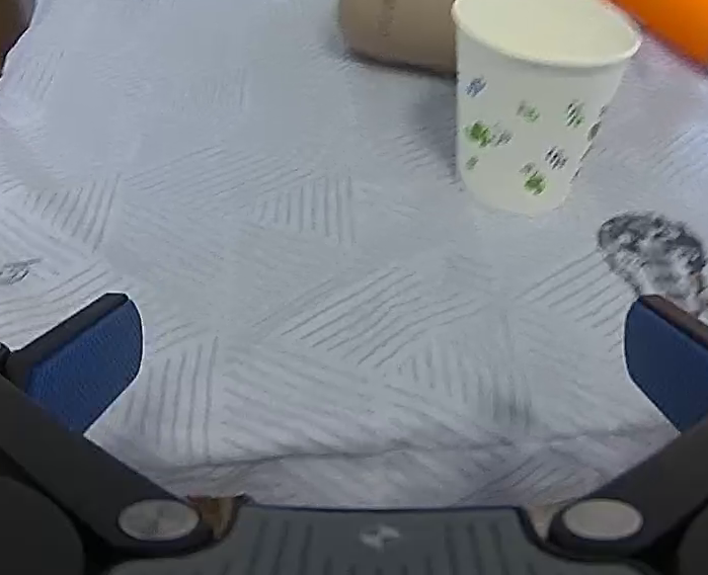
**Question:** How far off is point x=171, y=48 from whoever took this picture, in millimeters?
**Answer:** About 384 millimeters.

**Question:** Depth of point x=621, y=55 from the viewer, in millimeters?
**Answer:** Its depth is about 254 millimeters.

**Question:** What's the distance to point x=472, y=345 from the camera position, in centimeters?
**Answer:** I'd estimate 26.0 centimeters.

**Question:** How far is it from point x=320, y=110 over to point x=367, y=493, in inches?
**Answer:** My estimate is 7.8 inches.

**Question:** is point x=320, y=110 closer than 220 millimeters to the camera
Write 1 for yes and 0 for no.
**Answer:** 0

